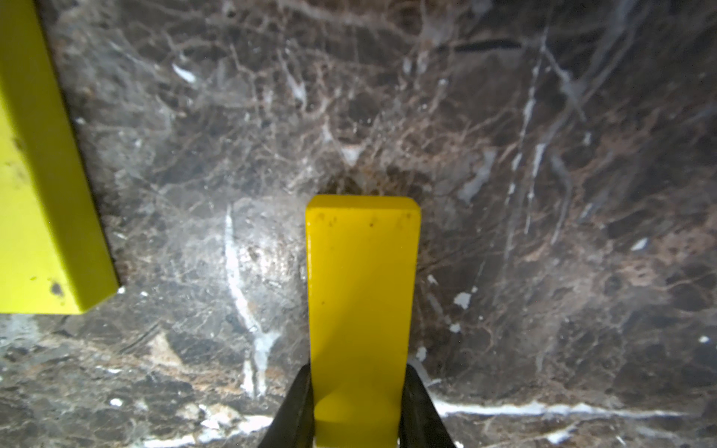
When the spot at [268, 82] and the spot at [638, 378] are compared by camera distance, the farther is the spot at [638, 378].
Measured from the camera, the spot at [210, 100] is 70mm away.
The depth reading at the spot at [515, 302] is 85mm.
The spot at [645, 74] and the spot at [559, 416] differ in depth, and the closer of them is the spot at [645, 74].
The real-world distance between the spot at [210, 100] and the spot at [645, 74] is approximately 116mm.
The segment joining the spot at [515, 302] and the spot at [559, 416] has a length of 55mm.
